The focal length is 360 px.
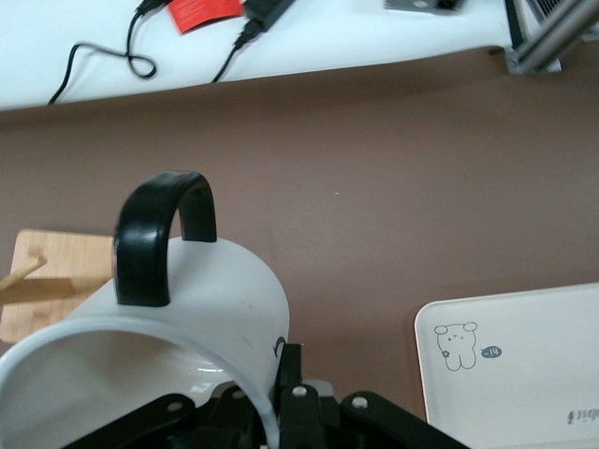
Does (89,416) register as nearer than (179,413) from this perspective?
No

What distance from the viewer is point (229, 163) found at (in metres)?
0.545

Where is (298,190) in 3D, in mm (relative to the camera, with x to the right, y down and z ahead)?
(-7, -56, 536)

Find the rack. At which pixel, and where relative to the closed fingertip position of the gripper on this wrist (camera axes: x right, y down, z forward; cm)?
(52, 277), offset (-33.4, 0.5, 33.2)

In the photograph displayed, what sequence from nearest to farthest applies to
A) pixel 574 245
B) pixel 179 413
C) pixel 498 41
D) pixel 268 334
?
pixel 179 413 < pixel 268 334 < pixel 574 245 < pixel 498 41

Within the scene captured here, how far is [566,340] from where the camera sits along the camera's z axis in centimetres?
49.3

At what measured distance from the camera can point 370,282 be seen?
1.690 ft

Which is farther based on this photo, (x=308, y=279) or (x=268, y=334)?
(x=308, y=279)

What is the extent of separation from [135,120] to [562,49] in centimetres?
63.0

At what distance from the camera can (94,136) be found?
1.838 feet

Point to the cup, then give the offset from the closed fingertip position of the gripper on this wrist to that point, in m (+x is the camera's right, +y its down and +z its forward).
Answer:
[201, 295], offset (-0.022, -0.041, -0.047)

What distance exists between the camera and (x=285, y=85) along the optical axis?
1.829 ft

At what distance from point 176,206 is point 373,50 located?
0.556m

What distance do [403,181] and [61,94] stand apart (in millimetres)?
559

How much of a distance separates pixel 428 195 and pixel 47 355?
49.6 centimetres

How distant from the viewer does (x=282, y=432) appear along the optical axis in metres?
0.091

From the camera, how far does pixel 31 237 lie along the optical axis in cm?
53.3

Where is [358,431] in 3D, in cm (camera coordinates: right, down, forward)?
(1.6, 5.9, 10.4)

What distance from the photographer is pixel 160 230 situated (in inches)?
3.90
